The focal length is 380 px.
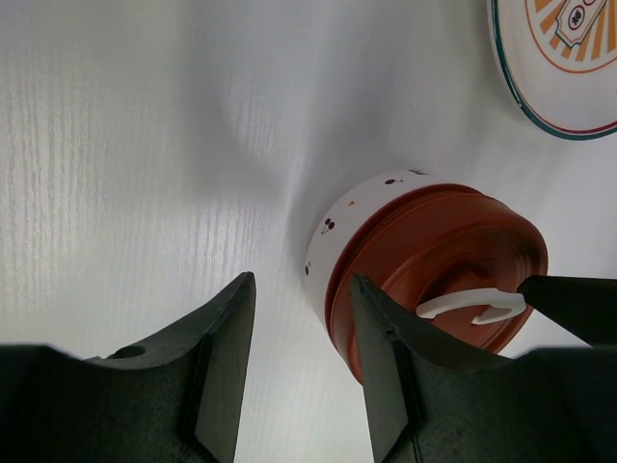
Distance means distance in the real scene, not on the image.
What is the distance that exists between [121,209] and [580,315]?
0.697 ft

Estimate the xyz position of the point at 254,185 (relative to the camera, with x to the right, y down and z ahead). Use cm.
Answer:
(-2.8, -2.5, 19.2)

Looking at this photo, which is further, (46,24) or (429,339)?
(46,24)

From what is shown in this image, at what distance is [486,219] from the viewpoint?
158mm

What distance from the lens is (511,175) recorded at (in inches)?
10.04

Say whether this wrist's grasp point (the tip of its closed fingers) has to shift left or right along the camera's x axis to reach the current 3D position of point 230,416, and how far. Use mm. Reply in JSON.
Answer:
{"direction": "left", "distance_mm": 20}

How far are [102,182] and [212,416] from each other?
0.126 meters

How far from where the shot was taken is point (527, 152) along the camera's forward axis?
0.252 meters

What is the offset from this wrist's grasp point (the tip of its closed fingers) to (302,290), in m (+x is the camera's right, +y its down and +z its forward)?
(-0.003, 0.015, 0.080)

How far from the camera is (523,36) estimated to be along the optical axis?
208mm

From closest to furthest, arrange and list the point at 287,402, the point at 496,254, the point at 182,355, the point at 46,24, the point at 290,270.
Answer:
the point at 182,355 < the point at 46,24 < the point at 496,254 < the point at 290,270 < the point at 287,402

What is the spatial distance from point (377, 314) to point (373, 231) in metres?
0.077

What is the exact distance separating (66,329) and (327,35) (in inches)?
7.56

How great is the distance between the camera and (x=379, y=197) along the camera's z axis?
0.184m

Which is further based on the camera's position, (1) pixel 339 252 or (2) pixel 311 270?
(2) pixel 311 270

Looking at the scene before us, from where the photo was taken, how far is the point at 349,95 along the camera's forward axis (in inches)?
7.53

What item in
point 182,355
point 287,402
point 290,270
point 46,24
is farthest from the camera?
point 287,402

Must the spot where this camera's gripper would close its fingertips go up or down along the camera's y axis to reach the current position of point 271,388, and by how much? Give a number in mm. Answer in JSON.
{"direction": "down", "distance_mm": 84}

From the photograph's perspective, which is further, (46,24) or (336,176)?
(336,176)

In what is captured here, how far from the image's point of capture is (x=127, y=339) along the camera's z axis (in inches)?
7.86

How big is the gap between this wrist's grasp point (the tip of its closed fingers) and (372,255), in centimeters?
3.5

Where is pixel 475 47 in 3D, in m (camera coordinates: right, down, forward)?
(0.092, -0.104, 0.206)

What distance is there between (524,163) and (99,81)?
0.255 metres

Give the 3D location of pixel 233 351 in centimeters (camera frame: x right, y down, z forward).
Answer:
(-2.1, 3.2, 10.4)

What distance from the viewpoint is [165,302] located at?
0.200 m

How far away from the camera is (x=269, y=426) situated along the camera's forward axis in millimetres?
266

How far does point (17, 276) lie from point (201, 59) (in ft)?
0.419
